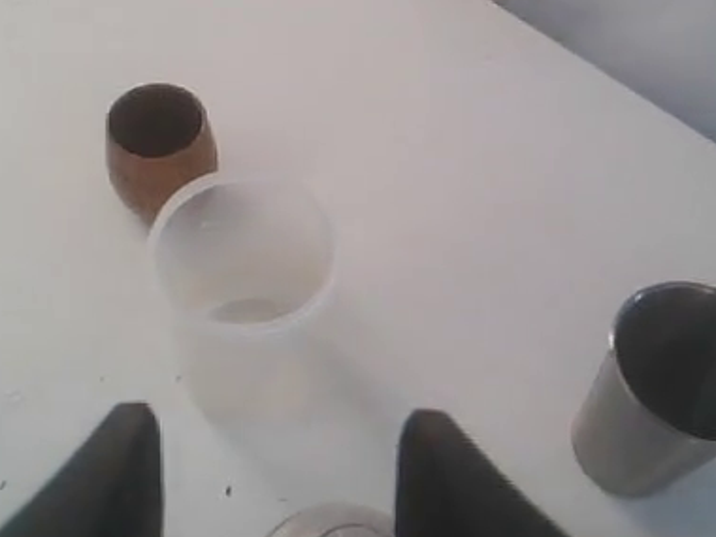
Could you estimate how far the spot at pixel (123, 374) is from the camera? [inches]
22.8 in.

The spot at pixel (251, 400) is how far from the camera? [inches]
22.6 in.

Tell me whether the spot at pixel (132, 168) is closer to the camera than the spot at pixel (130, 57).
Yes.

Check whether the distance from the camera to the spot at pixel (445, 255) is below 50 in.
Yes.

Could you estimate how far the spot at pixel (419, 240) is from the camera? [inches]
25.7 in.

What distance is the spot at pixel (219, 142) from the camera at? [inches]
27.0 in.

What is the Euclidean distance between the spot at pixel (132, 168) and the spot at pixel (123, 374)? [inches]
5.2 in.

